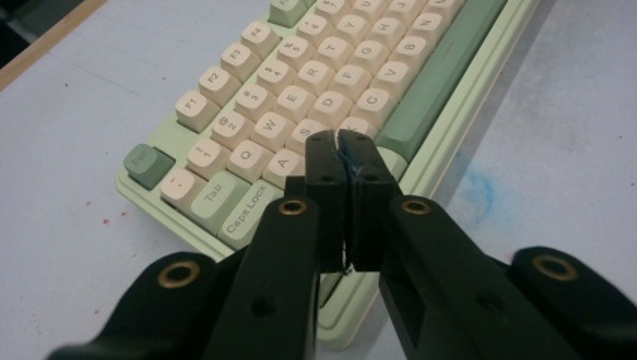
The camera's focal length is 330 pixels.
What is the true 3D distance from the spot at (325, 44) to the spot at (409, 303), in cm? 14.6 cm
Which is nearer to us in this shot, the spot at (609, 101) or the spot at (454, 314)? the spot at (454, 314)
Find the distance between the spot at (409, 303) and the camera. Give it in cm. 7.2 cm
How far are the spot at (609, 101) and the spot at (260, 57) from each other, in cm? 17.8 cm
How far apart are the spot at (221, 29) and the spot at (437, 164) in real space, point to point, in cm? 21.7 cm
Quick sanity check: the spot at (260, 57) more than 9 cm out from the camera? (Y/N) Y
